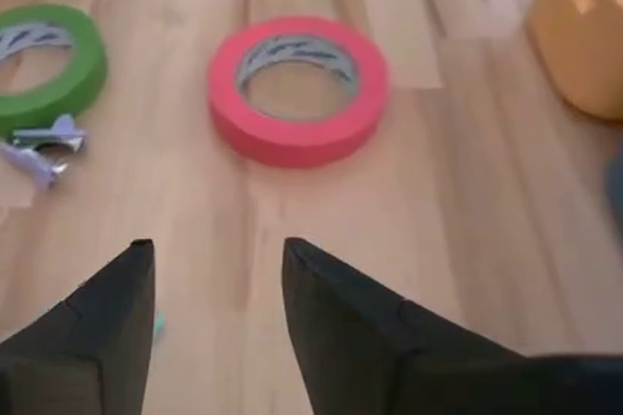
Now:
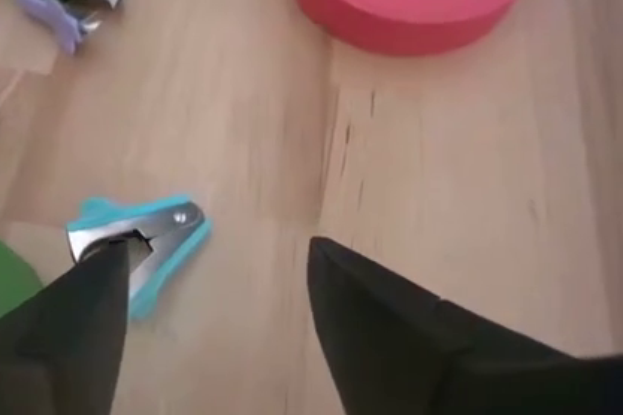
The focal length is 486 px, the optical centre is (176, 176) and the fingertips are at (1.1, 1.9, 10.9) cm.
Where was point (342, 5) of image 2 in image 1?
[251, 137]
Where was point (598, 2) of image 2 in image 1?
[442, 114]
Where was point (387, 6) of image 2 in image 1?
[283, 135]
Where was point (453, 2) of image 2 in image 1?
[331, 127]
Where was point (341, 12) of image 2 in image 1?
[250, 142]
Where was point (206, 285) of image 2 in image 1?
[162, 371]
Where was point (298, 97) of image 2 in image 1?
[224, 210]
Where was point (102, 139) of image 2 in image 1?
[73, 257]
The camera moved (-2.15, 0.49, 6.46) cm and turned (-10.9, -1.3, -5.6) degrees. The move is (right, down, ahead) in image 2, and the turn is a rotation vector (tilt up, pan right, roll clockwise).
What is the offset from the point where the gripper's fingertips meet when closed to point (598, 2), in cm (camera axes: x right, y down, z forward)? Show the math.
Match in image 1: (442, 114)
Lens distortion: small
With the camera's turn undone = (442, 114) rotated by (10.9, 1.3, 5.6) degrees = (477, 44)
Parallax in x = 477 - 598 = -121 px
Pixels from centre = 477 - 176 = 301 px
Depth = (focal length * move right - pixels from centre * move ahead) / parallax = (486 * (-2.15) - 301 * 6.46) / (-121) = (-1044.9 - 1944.46) / (-121) = -2989.36 / (-121) = 24.7 cm
Right of the camera ~ 21.8 cm
Down from the camera ~ -9.0 cm
From the fingertips = (right, down, depth) - fingertips = (21.8, -9.0, 24.7) - (1.1, 1.9, 10.9) = (20.7, -10.9, 13.8) cm
Between the fingers? no
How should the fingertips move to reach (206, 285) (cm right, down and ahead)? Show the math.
Match in image 1: (162, 371)
Lens distortion: small
With the camera's turn undone = (162, 371) rotated by (10.9, 1.3, 5.6) degrees = (160, 269)
Parallax in x = 160 - 206 = -46 px
Pixels from centre = 160 - 176 = -16 px
Depth = (focal length * move right - pixels from centre * move ahead) / parallax = (486 * (-2.15) - (-16) * 6.46) / (-46) = (-1044.9 - (-103.36)) / (-46) = -941.54 / (-46) = 20.5 cm
Right of the camera = (x - centre x) * depth / focal length = (206 - 176) * 20.5 / 486 = 1.3 cm
Down from the camera = (y - centre y) * depth / focal length = (285 - 176) * 20.5 / 486 = 4.6 cm
From the fingertips = (right, down, depth) - fingertips = (1.3, 4.6, 20.5) - (1.1, 1.9, 10.9) = (0.2, 2.7, 9.6) cm
Between the fingers? no
